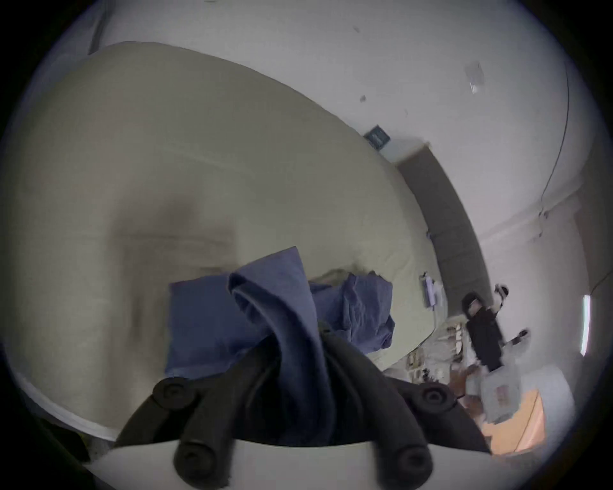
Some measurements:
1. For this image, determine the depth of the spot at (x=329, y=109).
Close to 85.2 centimetres.
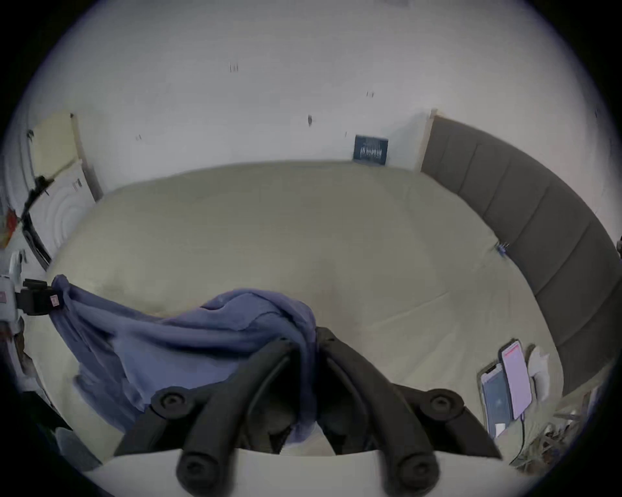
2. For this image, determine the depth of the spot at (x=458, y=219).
Close to 51.8 centimetres.
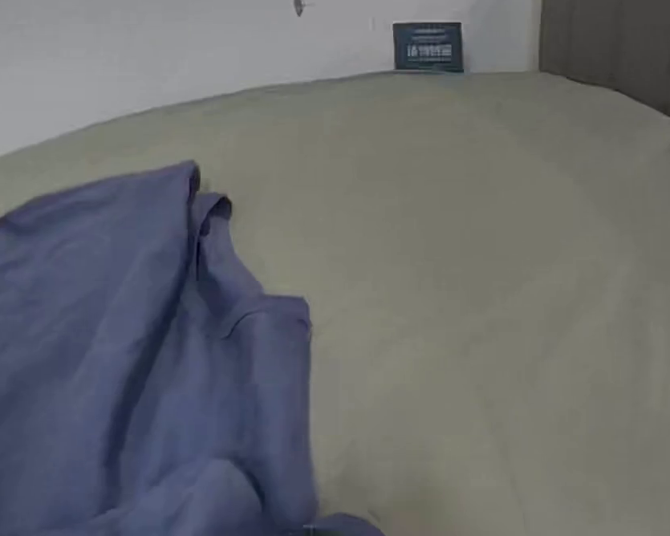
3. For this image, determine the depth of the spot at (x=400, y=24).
Close to 103.9 centimetres.
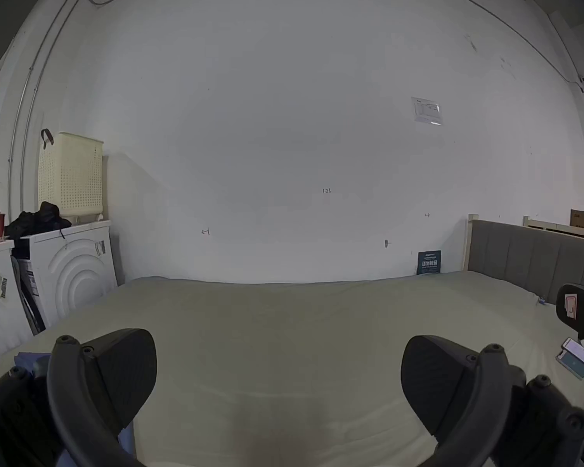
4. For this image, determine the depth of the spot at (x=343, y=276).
Close to 116.9 centimetres.
